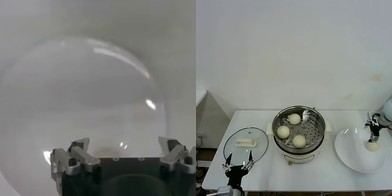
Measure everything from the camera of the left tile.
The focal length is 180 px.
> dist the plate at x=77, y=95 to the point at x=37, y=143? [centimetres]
around 10.9 cm
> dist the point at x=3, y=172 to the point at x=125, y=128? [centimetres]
around 22.5 cm
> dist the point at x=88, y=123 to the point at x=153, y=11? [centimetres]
around 24.3 cm
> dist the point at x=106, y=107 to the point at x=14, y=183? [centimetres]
around 20.5 cm
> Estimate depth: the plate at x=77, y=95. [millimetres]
around 329 mm
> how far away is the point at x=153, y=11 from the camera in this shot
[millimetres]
around 321 mm
